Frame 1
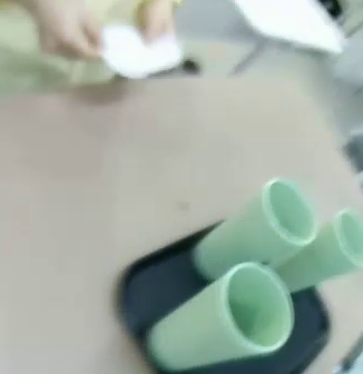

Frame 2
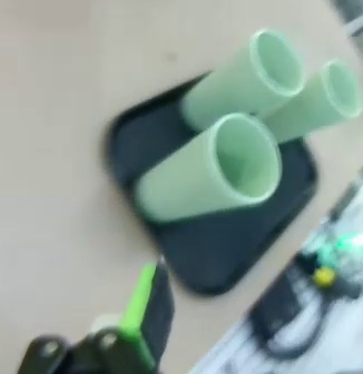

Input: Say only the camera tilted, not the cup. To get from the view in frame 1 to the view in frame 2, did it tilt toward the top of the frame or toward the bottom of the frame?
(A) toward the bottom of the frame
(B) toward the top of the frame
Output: (A) toward the bottom of the frame
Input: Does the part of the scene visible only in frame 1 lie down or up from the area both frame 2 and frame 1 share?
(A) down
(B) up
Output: (B) up
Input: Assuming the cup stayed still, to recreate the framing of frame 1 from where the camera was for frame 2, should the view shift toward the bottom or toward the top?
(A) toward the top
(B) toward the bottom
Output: (A) toward the top
